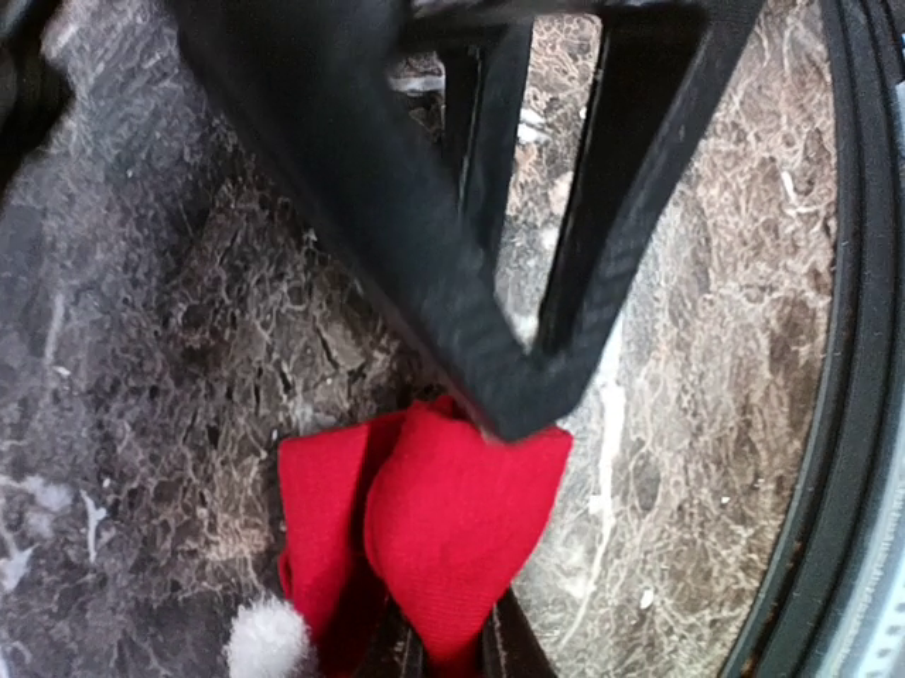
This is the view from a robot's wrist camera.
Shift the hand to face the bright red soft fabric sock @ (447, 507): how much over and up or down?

left: 0.1 centimetres / up: 2.9 centimetres

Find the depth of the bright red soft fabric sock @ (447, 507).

around 7.5 centimetres

